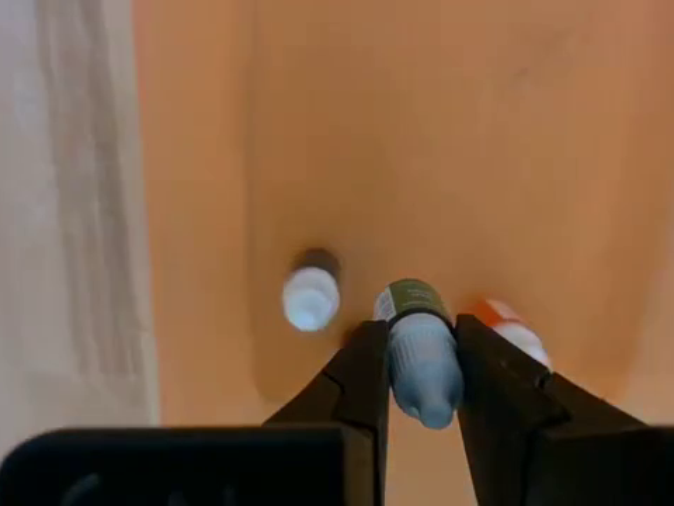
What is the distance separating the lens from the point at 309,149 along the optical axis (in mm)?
164

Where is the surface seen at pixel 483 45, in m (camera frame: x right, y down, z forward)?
(0.051, -0.071, 0.151)

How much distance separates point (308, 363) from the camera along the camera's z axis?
18.8cm

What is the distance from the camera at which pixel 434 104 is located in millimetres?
157

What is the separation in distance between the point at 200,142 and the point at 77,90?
44mm

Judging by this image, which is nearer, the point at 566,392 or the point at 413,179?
the point at 566,392

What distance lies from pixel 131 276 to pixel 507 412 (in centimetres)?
15.6

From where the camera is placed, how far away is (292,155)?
0.17 m

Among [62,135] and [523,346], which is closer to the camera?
[523,346]

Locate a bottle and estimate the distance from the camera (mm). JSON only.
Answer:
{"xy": [419, 350], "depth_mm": 85}

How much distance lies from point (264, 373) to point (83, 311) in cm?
7.5

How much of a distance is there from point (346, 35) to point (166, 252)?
4.03 inches

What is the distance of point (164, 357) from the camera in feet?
0.62

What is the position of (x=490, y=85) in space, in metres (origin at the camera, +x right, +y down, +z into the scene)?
(0.054, -0.059, 0.155)

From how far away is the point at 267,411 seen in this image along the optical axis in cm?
19.4

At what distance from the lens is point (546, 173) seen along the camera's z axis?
0.532 feet

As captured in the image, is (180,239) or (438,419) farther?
(180,239)

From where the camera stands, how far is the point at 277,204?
0.17 metres
